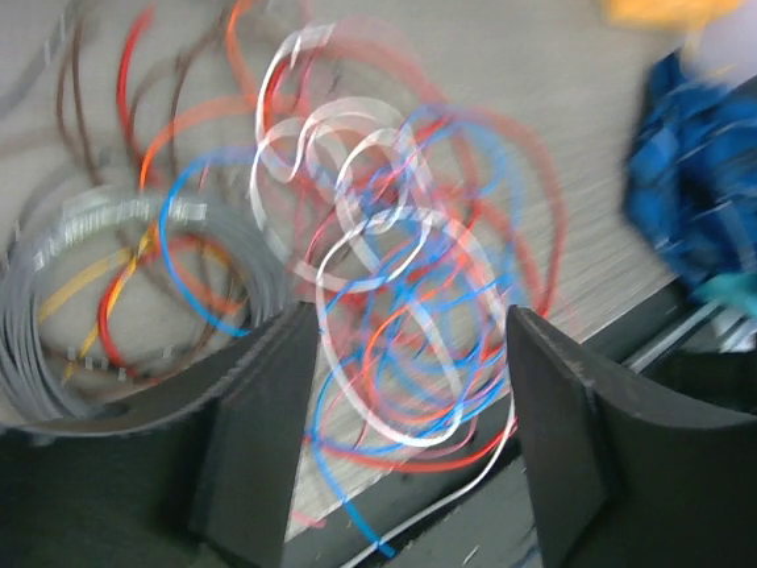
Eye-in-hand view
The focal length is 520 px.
What advance is still needed to bring the fingertips level with the grey coil at column 53, row 319, in millimetres? Format: JSON

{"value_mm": 34}

Looking at the gripper, is the grey coil at column 53, row 319 off to its left or its right? Format: JSON

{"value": "left"}

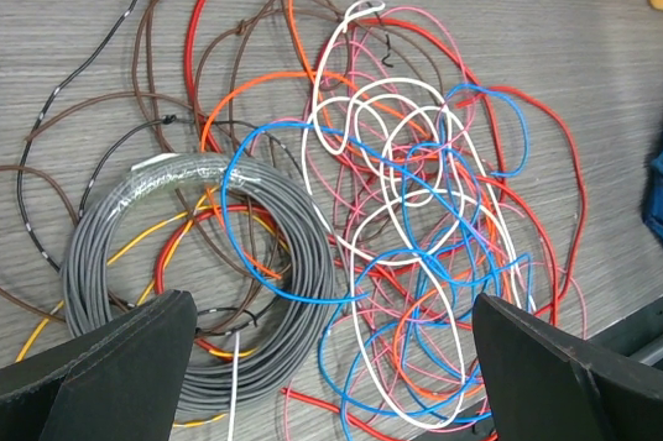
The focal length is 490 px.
What advance is still needed to bring the fingertips level with the neat grey coil at column 102, row 237, in millimetres? Format: JSON

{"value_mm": 45}

Looking at the gripper, is the neat grey coil at column 102, row 237 off to its left or its right? Format: JSON

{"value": "left"}

